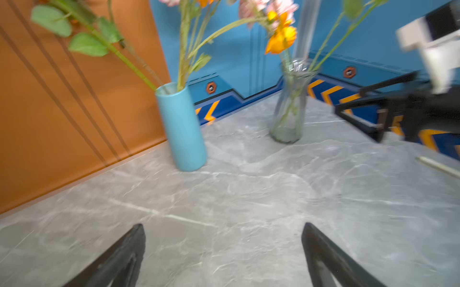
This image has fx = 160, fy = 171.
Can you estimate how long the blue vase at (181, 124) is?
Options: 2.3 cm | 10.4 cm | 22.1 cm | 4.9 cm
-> 22.1 cm
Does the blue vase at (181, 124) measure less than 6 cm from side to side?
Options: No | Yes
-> No
